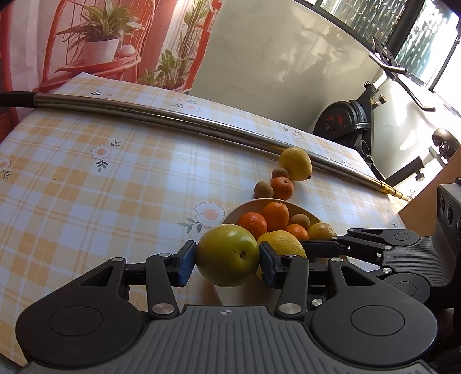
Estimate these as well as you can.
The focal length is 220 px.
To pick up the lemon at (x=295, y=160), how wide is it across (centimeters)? 6.4cm wide.
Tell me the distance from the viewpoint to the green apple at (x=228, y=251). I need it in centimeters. 12.8cm, roughly.
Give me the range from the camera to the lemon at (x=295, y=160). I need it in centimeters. I'd estimate 34.6cm.
